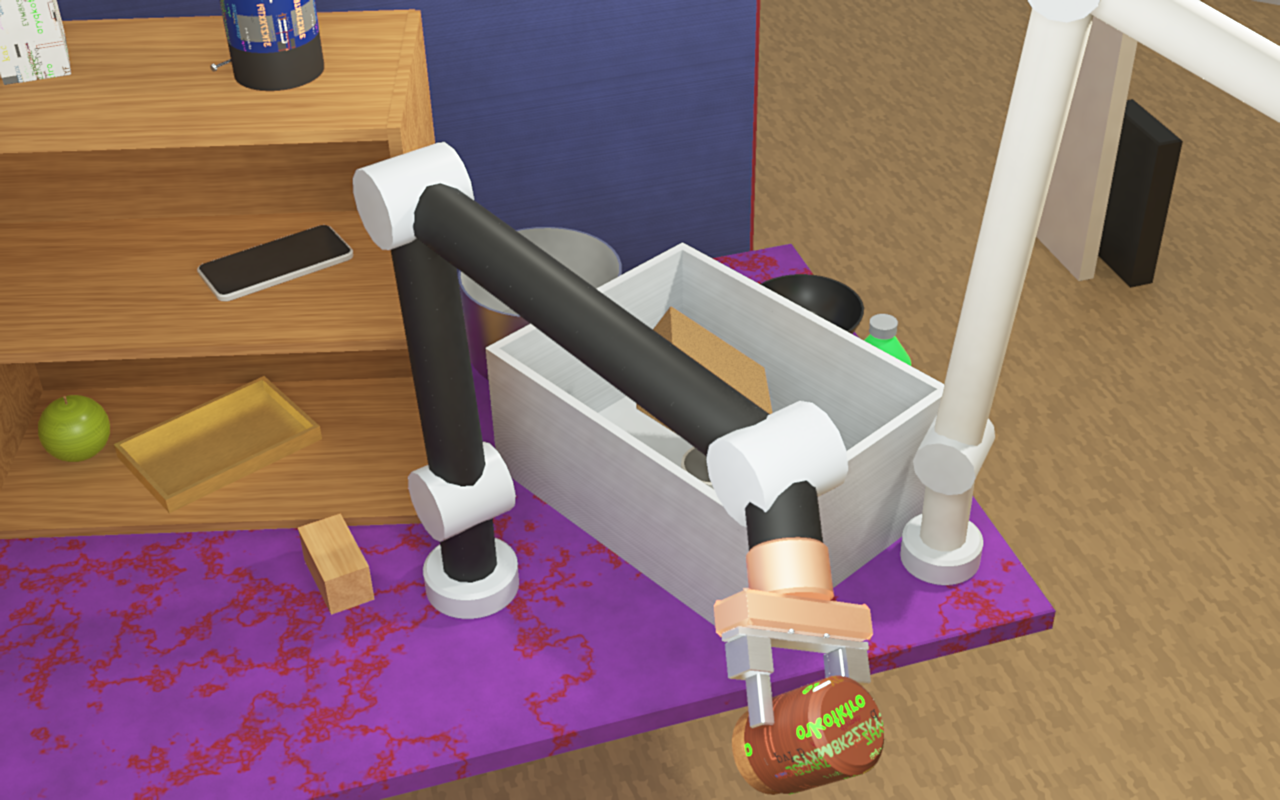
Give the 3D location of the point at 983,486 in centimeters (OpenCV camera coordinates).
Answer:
(64.9, 16.3, 302.6)

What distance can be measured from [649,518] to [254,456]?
48.5cm

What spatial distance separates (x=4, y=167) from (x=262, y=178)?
28.1cm

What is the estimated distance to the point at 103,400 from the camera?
6.366 ft

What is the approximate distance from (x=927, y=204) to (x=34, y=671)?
2676 mm

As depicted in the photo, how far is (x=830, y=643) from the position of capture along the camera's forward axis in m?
1.199

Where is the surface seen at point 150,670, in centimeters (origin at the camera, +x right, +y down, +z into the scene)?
(-49.1, 27.2, 160.9)

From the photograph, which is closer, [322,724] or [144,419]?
[322,724]

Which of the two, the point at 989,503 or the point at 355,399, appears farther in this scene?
the point at 989,503

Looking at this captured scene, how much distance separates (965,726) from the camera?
256.9 cm

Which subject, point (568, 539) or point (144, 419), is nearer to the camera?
point (568, 539)

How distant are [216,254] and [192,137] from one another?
29.6 centimetres

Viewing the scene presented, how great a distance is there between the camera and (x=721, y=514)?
5.057 ft

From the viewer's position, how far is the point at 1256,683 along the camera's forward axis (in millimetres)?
2629

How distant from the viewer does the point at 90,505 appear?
1.789m

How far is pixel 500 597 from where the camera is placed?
1.651 metres

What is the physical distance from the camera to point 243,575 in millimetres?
1714
